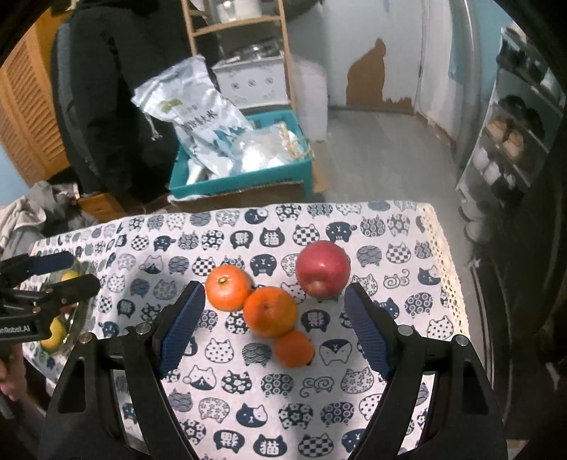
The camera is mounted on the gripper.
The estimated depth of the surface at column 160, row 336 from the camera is 2.7 inches.
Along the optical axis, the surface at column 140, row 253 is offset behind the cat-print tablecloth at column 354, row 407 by 6.5 inches.
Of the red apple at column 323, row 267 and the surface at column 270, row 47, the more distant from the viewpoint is the surface at column 270, row 47.
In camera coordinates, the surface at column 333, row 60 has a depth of 42.2 inches.
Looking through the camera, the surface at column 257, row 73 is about 21.1 inches away.
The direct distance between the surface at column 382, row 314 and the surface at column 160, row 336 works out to 3.6 inches.
